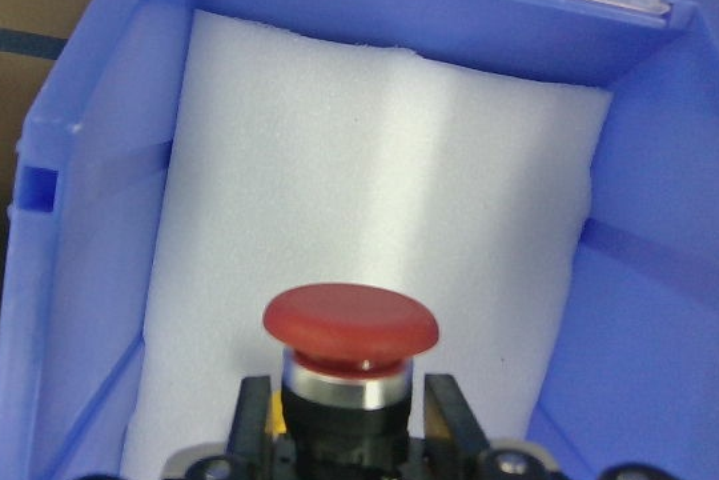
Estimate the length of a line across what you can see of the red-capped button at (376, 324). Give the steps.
Actual size: about 4.1 cm
Opposite edges: (264, 321), (437, 326)
Size in pixels = sqrt((437 - 264)^2 + (326 - 321)^2) = 173 px
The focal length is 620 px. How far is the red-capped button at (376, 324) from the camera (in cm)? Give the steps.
Depth = focal length * actual size / size in pixels = 620 * 4.1 / 173 = 14.7 cm
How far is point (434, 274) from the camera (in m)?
0.262
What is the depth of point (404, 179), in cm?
25.6
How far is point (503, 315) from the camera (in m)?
0.264
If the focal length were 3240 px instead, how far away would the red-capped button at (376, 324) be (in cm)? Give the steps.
Depth = focal length * actual size / size in pixels = 3240 * 4.1 / 173 = 76.8 cm
